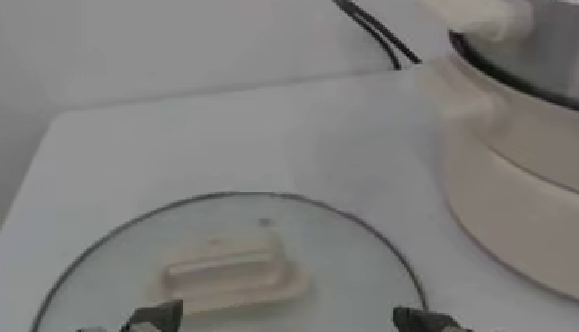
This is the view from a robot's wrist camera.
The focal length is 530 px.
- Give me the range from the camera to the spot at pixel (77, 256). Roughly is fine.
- roughly 408 mm
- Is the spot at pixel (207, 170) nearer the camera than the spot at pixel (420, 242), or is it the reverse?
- the spot at pixel (420, 242)
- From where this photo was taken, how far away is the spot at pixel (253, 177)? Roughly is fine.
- roughly 495 mm
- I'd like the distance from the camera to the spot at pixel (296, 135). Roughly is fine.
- roughly 555 mm
